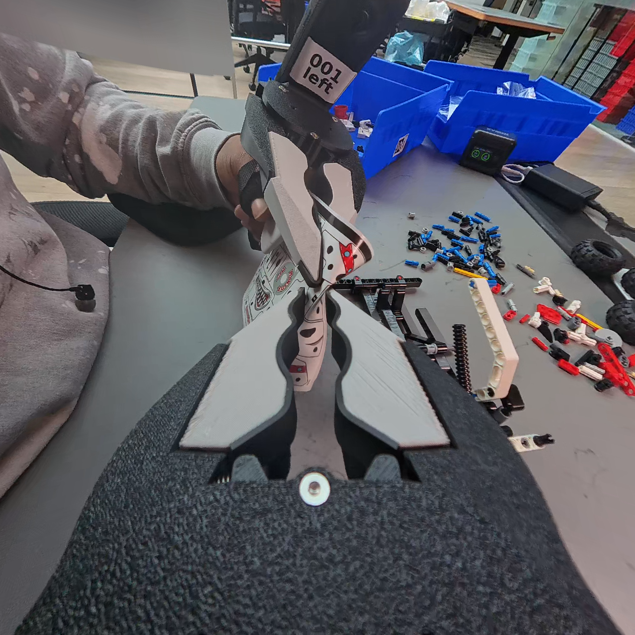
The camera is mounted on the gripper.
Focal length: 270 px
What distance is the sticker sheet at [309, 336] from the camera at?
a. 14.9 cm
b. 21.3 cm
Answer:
a. 14.9 cm
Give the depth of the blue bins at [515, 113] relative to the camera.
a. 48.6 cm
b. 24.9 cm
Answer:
a. 48.6 cm
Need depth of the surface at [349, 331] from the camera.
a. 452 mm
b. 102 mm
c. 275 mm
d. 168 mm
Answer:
b. 102 mm
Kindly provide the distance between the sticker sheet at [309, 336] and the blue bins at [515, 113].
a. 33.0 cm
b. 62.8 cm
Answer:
b. 62.8 cm
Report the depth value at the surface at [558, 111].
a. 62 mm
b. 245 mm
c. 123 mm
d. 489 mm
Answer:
d. 489 mm
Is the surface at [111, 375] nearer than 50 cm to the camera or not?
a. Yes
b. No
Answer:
a. Yes
